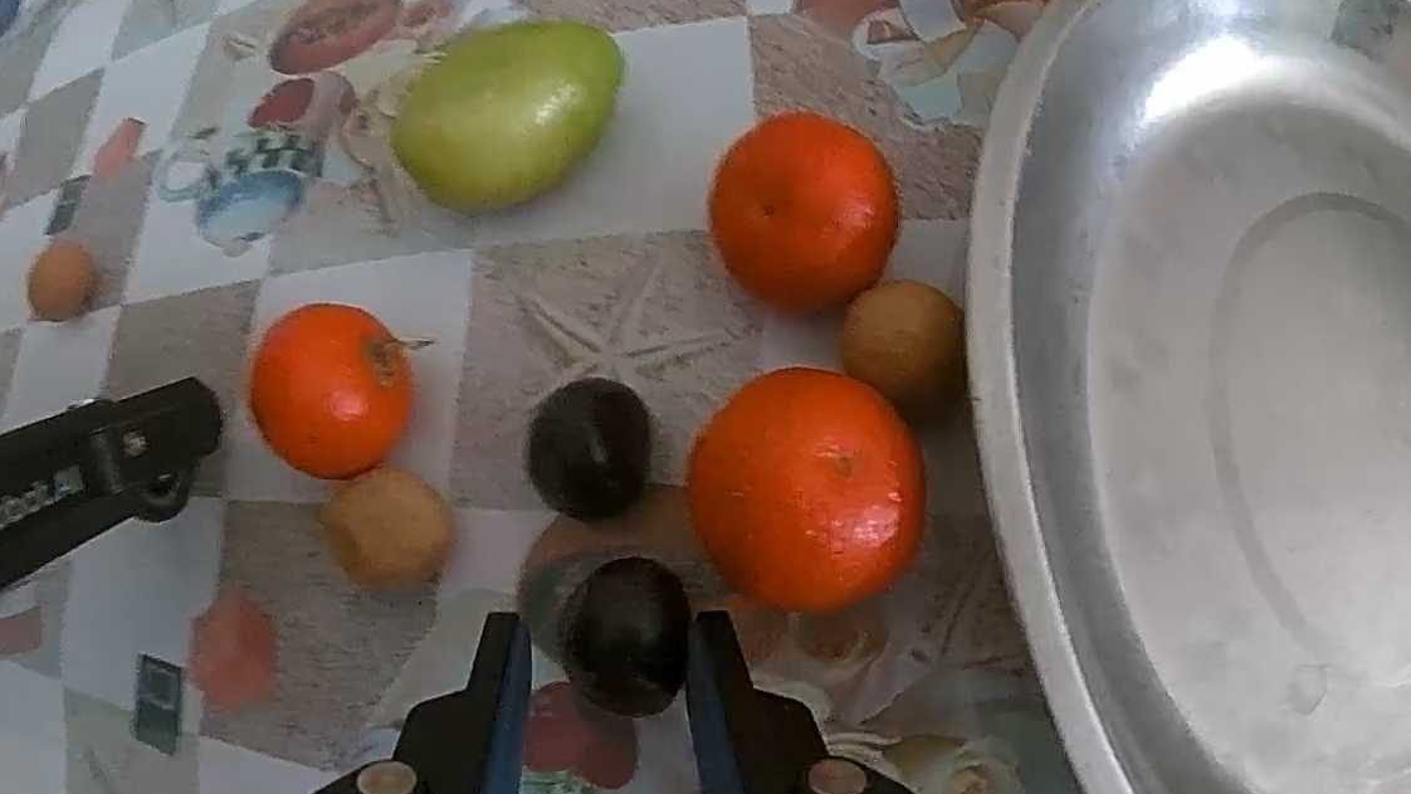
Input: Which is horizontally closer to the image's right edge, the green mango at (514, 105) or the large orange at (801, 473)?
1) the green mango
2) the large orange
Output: 2
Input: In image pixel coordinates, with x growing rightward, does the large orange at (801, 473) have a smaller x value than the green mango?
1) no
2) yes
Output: 1
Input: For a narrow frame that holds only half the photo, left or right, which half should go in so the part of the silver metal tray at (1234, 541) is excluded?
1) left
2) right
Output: 1
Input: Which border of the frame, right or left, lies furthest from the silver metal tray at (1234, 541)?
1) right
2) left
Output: 2
